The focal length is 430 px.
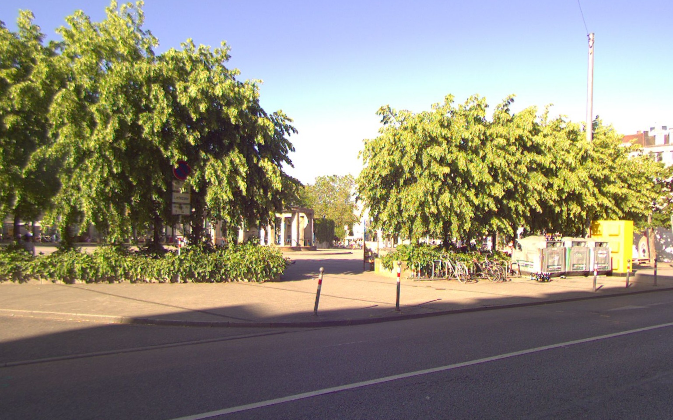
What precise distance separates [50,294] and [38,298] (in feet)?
1.95

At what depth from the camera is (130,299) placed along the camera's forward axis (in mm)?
9734

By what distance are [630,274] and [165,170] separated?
18697mm

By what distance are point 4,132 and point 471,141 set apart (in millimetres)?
15887

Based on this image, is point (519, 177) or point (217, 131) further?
point (519, 177)

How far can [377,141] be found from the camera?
17.4m

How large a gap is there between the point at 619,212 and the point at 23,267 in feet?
83.8

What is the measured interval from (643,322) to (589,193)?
12.2 meters

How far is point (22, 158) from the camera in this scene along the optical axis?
1191 centimetres

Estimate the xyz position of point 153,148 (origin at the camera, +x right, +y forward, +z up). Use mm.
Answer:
(-5412, 12924, 1751)

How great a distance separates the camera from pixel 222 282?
13027 millimetres

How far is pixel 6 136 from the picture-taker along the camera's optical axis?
38.3 ft

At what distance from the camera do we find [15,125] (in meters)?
11.9

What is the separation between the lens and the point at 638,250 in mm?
32317

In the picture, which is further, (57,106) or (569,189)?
(569,189)

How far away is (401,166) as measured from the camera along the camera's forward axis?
16115 millimetres

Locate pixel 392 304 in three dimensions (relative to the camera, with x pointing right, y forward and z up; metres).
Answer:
(1.29, 9.76, -2.09)

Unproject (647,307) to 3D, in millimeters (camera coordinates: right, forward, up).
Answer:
(7317, 9978, -2197)

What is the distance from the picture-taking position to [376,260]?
17.3 metres

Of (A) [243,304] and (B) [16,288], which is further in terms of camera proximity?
(B) [16,288]

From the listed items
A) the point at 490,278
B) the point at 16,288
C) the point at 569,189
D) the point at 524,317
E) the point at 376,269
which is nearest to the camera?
the point at 524,317

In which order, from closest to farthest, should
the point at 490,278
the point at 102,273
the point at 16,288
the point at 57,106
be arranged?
the point at 16,288 < the point at 57,106 < the point at 102,273 < the point at 490,278

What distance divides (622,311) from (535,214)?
10.7m
